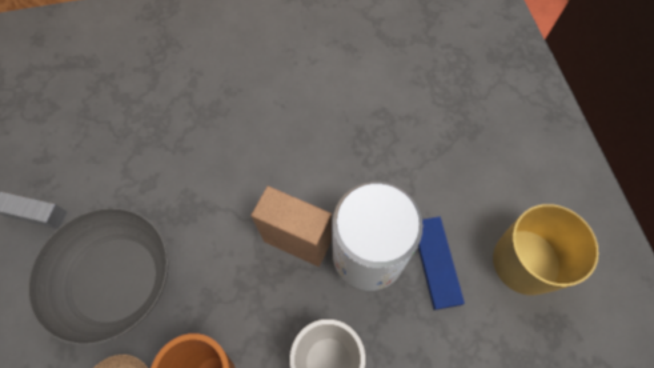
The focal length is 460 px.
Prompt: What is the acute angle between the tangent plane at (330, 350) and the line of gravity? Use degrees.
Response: 90

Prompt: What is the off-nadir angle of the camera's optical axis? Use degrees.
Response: 23

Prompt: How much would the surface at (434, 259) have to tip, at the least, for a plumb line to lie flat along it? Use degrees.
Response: 90

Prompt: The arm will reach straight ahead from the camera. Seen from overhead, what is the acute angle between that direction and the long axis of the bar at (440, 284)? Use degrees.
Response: 8

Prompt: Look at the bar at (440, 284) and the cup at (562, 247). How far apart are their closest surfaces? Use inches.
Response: 1.7

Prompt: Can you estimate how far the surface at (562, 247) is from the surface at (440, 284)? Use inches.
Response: 5.1

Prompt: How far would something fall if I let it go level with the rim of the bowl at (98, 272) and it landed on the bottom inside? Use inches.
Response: 1.3

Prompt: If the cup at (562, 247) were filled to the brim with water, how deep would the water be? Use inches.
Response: 2.7

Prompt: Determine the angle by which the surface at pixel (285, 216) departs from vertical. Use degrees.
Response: 90

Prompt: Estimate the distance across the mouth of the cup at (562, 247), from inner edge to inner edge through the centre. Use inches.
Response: 2.8

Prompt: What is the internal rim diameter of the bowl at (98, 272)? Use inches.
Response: 4.9

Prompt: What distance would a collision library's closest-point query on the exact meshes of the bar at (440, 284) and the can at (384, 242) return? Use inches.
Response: 0.6

